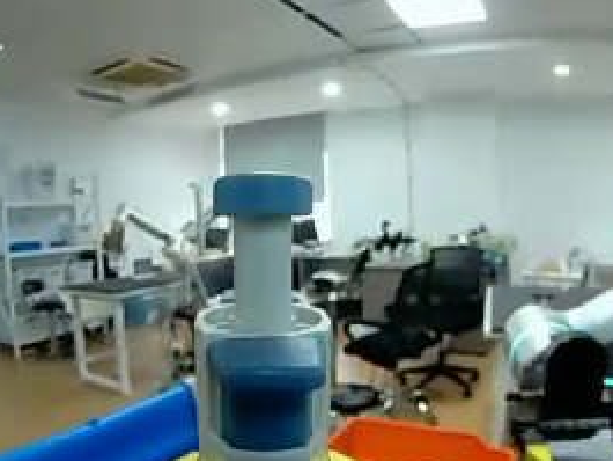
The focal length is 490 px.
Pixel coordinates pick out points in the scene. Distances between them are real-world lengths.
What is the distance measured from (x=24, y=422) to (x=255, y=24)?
125.13 inches

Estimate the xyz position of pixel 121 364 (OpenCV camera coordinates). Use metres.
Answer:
(-1.279, 0.926, 3.154)

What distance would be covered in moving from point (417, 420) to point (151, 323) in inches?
140.28

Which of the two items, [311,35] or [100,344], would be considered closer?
[311,35]

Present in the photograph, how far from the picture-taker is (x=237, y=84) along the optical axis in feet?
15.327

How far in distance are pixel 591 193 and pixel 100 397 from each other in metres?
5.002

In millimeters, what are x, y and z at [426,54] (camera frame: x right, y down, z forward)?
(1020, -1475, 3855)

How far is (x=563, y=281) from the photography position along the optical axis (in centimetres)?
321.8

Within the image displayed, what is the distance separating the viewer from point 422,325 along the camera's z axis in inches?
115.77

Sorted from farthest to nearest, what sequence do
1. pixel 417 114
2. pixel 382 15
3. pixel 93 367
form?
pixel 417 114
pixel 93 367
pixel 382 15

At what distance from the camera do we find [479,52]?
373.7 centimetres

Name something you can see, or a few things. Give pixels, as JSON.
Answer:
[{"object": "pipette", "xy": [264, 459]}]

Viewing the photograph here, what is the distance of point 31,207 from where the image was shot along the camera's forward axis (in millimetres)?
4334

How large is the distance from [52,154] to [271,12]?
9.804 feet

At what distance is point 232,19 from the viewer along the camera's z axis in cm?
329.8

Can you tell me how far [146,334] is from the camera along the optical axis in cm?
482.1

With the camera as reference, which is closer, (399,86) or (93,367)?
(93,367)

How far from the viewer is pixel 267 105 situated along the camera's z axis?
219.78 inches
